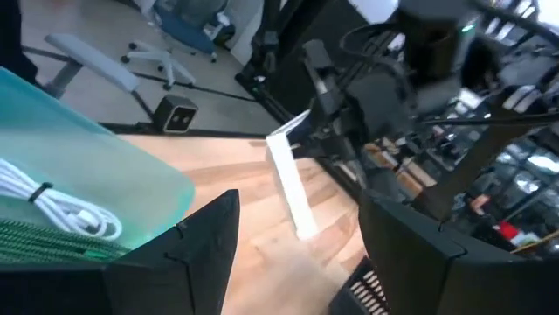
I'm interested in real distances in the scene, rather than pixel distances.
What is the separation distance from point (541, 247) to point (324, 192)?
387.5 centimetres

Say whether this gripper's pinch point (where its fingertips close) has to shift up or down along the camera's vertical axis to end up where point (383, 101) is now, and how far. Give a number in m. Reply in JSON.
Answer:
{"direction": "up", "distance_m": 0.062}

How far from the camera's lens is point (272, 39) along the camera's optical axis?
824 mm

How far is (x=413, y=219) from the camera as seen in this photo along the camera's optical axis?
0.08m

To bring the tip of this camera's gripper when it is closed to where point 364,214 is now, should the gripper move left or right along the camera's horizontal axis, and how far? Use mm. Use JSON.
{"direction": "right", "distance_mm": 20}

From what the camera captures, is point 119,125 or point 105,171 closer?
point 105,171

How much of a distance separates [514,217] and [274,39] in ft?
12.56

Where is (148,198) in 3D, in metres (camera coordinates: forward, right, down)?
(0.267, -0.123, 0.041)

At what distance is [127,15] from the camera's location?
3292 millimetres

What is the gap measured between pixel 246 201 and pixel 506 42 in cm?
35.2

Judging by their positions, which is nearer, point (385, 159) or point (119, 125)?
point (119, 125)

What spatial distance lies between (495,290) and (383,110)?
0.20 meters

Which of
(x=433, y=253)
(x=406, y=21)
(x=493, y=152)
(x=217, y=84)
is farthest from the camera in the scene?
(x=217, y=84)

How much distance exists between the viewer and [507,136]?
479mm

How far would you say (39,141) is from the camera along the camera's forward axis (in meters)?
0.23

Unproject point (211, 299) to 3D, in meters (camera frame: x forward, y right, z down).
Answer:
(0.074, -0.017, 0.038)

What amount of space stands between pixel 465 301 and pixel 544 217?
4.35m

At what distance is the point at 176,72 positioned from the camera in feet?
9.32

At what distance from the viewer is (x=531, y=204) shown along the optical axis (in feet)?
10.59

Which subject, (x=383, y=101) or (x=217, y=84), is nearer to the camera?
(x=383, y=101)

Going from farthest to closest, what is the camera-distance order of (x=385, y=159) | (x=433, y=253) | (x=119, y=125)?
1. (x=385, y=159)
2. (x=119, y=125)
3. (x=433, y=253)

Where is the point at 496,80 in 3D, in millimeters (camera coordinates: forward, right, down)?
(289, 224, -76)

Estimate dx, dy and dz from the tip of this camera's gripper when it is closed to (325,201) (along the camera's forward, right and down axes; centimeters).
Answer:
(47.7, 8.6, 7.8)

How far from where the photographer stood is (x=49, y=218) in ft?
0.69

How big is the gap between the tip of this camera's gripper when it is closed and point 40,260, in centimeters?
19.0

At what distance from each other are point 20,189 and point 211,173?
22.1 cm

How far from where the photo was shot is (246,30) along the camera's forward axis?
3985 mm
